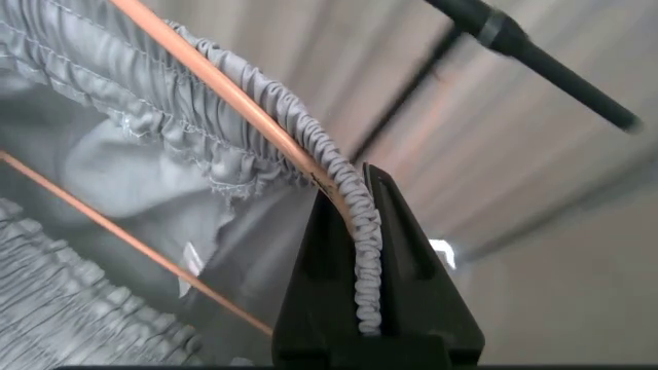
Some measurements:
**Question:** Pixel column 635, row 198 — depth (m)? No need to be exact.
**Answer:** 1.05 m

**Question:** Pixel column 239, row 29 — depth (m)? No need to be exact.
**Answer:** 1.05 m

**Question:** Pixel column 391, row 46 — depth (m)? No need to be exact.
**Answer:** 1.03 m

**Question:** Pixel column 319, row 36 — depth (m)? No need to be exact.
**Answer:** 1.03 m

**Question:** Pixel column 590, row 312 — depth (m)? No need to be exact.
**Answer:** 1.01 m

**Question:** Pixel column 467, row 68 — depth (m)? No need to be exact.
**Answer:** 1.04 m

